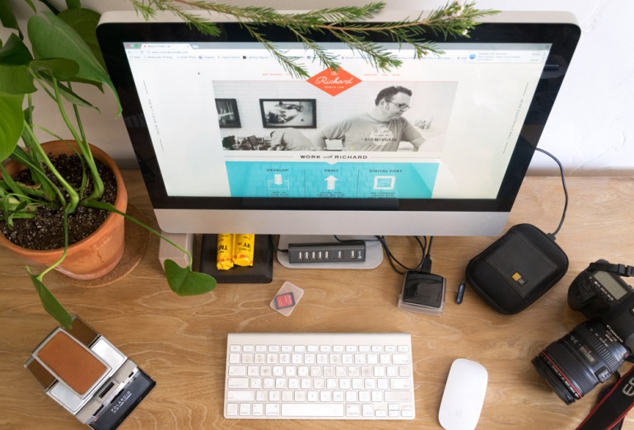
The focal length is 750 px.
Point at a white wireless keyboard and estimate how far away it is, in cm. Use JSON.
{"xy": [319, 376], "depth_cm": 109.1}
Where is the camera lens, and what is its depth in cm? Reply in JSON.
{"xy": [580, 360], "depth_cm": 105.1}
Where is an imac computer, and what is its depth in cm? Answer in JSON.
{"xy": [334, 127], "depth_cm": 96.4}
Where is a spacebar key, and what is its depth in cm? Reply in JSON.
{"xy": [312, 409], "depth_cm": 106.9}
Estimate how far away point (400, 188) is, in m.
1.052
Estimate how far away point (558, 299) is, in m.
1.164
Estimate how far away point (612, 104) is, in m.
1.211
